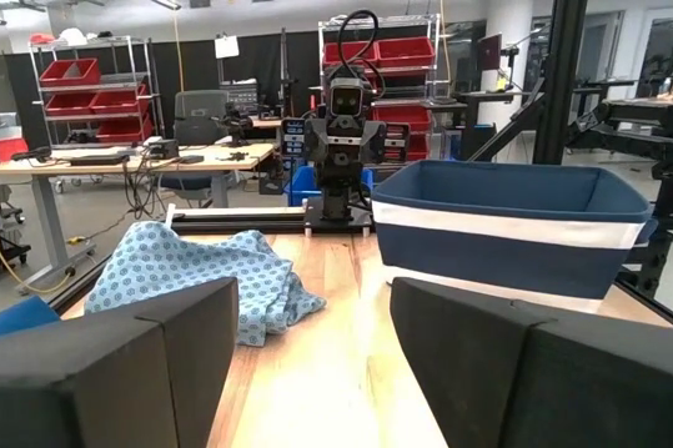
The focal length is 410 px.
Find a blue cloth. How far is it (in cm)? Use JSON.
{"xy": [160, 263], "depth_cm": 49.8}
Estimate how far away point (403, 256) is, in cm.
51.2
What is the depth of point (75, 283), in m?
0.570
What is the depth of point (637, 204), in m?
0.432
